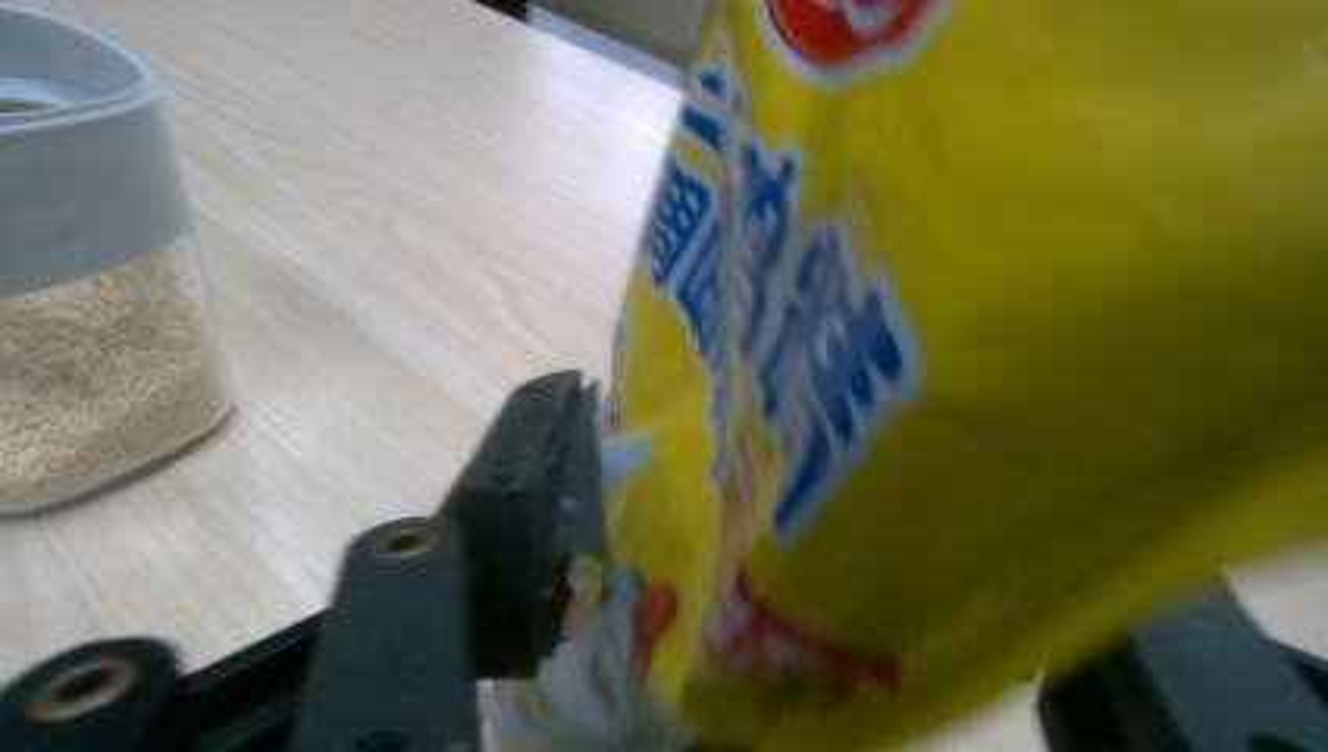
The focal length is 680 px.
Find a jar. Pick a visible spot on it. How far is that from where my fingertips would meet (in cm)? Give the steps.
Where the fingertips would meet: pixel (716, 415), depth ≈ 11.2 cm
Jar: pixel (114, 371), depth ≈ 17.8 cm
Forward = object depth − fingertip depth = 17.8 − 11.2 = 6.6 cm
Right of the fingertips ≈ -15.4 cm
Down from the fingertips ≈ -0.8 cm
Distance = √(forward² + right² + down²) = √(6.6² + (-15.4)² + (-0.8)²) = 16.8 cm
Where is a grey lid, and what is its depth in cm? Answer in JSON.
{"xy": [95, 211], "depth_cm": 14.7}
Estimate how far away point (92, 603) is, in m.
0.166
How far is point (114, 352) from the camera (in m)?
0.176
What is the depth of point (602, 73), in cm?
58.5
